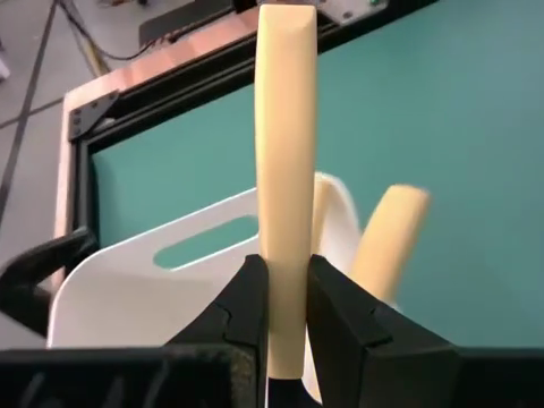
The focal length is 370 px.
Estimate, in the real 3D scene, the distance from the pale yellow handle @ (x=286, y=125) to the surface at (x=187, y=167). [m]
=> 0.24
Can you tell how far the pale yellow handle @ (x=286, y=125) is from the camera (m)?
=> 0.09
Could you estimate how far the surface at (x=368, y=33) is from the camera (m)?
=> 0.38
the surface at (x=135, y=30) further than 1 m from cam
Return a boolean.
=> True
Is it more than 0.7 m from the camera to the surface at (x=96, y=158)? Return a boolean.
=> False
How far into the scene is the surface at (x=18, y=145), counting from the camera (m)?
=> 2.19
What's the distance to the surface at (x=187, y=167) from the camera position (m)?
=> 0.32
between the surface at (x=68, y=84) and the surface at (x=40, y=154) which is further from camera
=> surface at (x=68, y=84)
